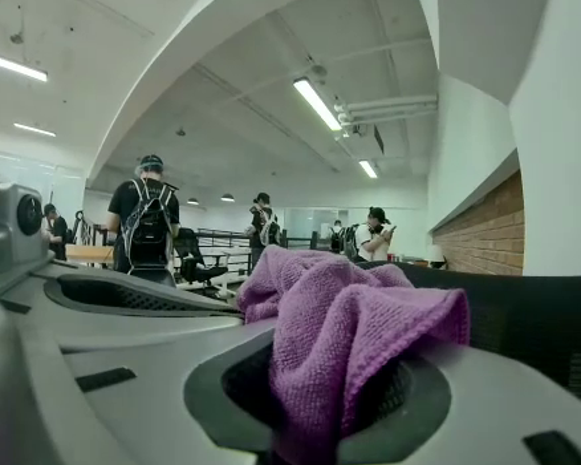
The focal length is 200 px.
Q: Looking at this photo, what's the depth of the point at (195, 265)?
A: 2.81 m
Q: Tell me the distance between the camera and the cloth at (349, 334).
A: 0.07 m
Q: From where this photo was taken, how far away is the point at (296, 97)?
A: 2.77 m
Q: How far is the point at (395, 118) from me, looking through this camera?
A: 2.19 m
